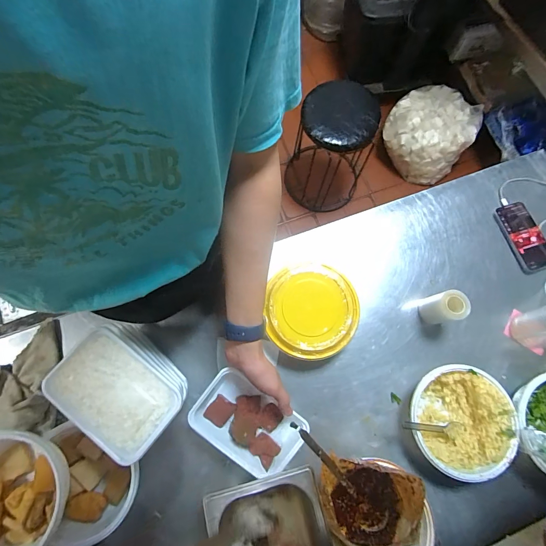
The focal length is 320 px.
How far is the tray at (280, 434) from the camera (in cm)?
49.3
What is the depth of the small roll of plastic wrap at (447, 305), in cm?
57.7
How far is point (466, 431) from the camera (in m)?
0.510
